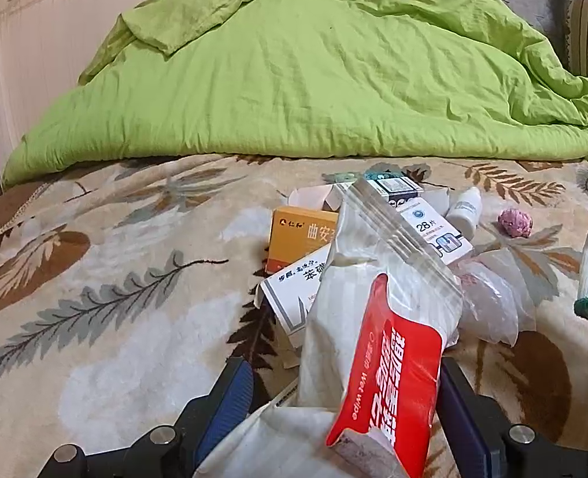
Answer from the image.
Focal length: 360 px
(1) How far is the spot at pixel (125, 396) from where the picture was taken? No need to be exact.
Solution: 16 cm
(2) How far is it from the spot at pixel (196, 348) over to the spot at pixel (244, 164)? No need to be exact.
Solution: 34 cm
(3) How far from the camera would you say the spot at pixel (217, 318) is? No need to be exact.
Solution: 21 cm
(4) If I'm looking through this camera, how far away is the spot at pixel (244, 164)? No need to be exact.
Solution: 48 cm
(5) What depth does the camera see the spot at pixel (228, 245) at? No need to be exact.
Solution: 27 cm
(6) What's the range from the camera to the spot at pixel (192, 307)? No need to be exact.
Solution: 22 cm
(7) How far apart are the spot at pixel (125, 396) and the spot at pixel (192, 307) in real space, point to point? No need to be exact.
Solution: 7 cm
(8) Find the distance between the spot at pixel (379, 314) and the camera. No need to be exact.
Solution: 10 cm
